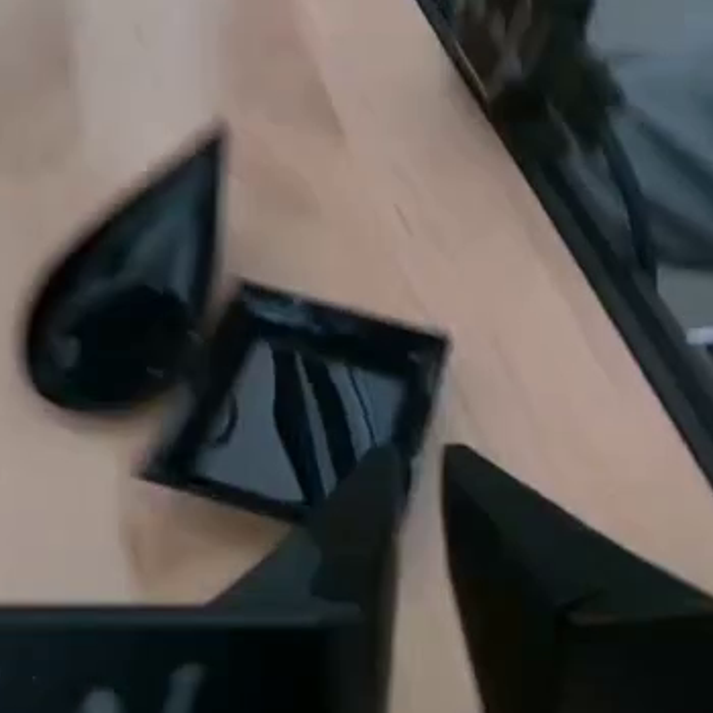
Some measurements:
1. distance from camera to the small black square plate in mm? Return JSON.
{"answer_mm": 189}
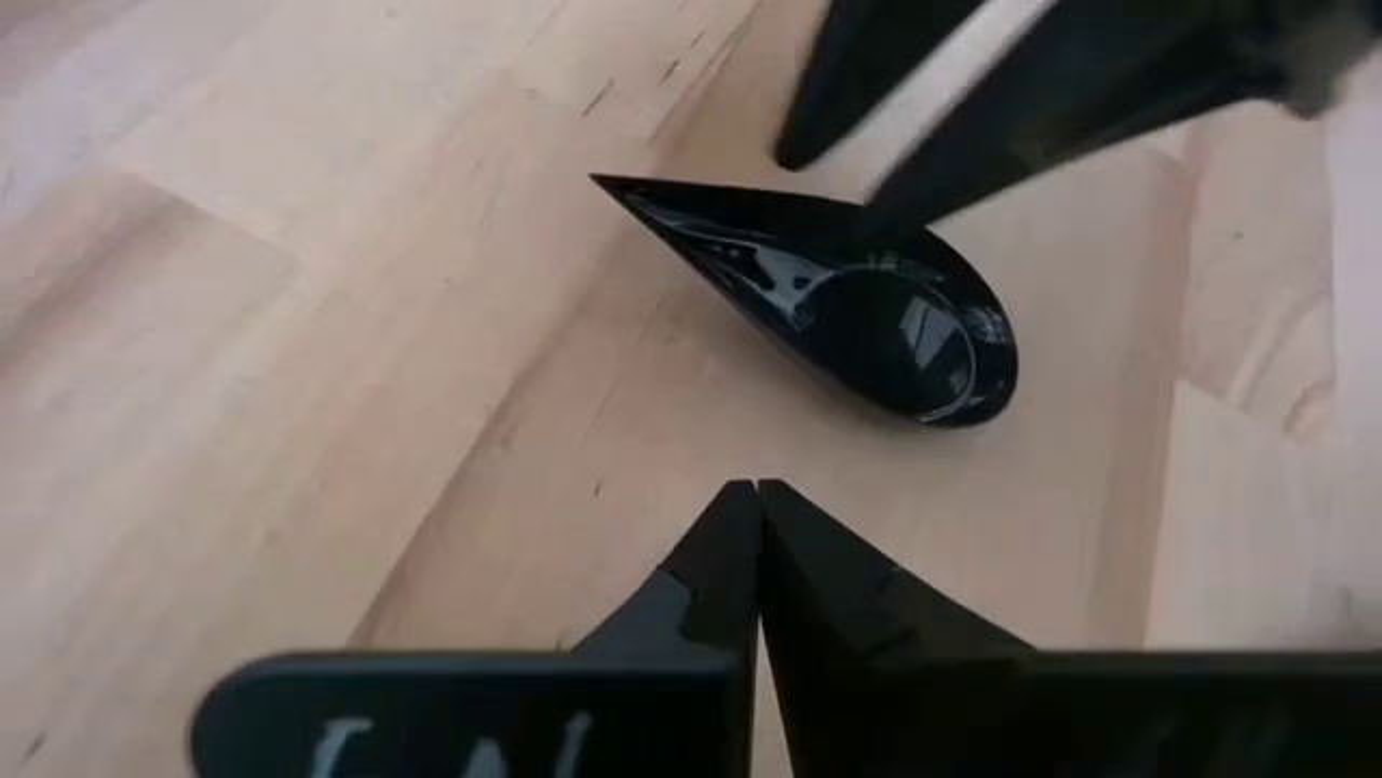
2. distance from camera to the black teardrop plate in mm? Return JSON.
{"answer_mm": 141}
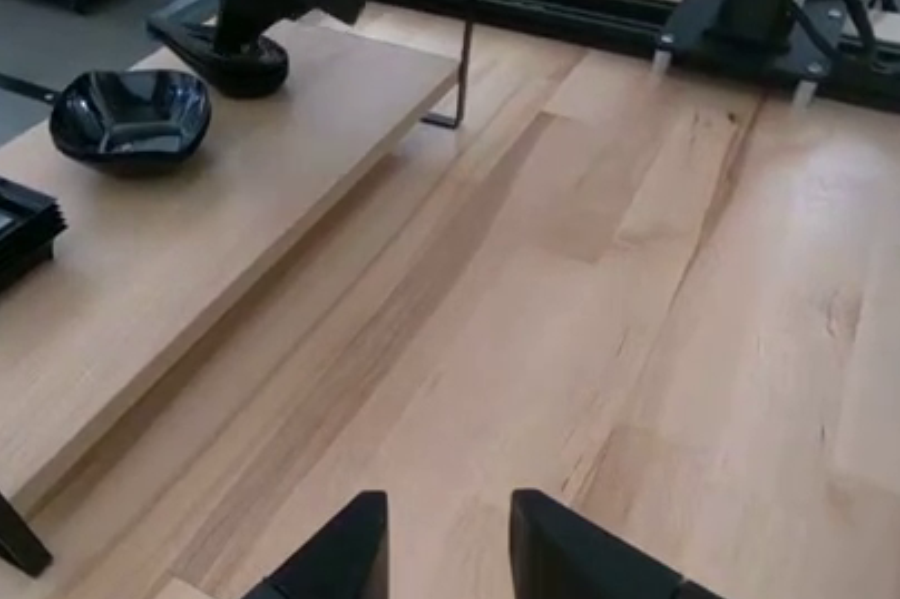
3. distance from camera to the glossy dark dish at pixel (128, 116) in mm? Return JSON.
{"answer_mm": 392}
